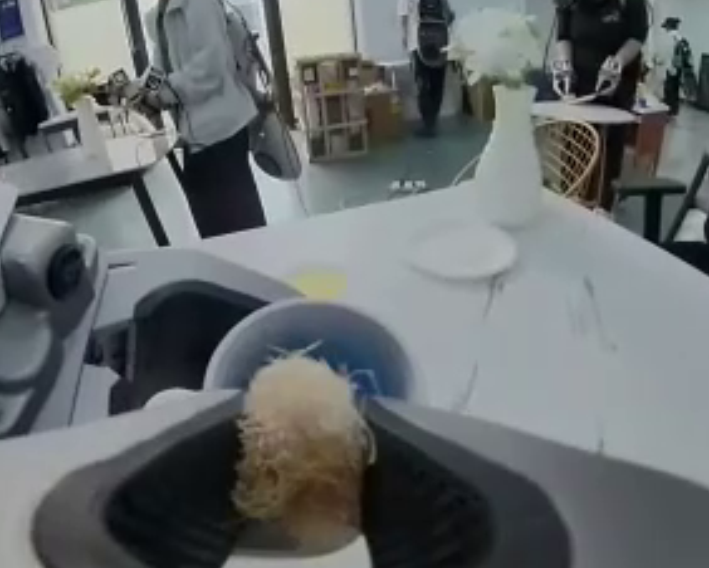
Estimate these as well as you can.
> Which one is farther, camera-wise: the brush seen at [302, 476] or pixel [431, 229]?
Pixel [431, 229] sits farther back.
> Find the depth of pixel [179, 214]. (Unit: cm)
The depth is 251.0 centimetres.
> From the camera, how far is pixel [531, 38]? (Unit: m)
0.368 metres.
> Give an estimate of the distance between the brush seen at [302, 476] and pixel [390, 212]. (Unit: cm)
About 55.6 centimetres.
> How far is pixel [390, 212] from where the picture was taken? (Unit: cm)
Depth: 61.3 centimetres.
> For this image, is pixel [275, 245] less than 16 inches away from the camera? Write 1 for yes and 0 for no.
0
